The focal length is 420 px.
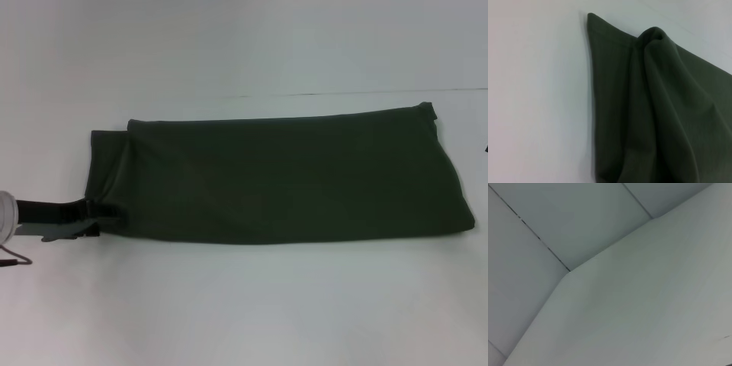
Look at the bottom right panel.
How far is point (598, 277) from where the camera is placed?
1.127 metres

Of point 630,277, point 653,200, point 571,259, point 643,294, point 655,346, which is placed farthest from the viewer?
point 571,259

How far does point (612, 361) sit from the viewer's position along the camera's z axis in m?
0.691

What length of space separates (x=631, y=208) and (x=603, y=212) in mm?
89

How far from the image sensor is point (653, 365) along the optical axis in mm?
594

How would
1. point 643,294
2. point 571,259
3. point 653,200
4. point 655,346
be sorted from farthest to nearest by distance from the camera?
point 571,259 → point 653,200 → point 643,294 → point 655,346

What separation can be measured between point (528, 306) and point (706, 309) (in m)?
0.777

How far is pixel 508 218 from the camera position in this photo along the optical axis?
1.320m

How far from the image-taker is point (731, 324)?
21.22 inches

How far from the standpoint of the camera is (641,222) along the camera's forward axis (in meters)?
1.197

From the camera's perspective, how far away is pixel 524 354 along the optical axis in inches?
42.27

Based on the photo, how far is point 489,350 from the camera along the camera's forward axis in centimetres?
114.6

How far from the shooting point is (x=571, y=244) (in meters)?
1.347

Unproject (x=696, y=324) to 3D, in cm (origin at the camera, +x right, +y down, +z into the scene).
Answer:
(11.8, 6.8, 59.7)

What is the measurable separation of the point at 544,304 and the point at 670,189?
0.529 meters

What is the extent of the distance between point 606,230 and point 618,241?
4.8 cm

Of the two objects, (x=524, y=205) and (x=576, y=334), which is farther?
(x=524, y=205)

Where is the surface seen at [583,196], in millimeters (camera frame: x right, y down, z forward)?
(-77, -224, 1211)

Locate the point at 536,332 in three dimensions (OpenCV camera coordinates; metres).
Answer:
(-0.199, 0.154, 1.152)

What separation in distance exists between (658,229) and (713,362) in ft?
1.963

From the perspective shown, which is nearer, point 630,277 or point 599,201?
point 630,277

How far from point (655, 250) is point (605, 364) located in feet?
1.135
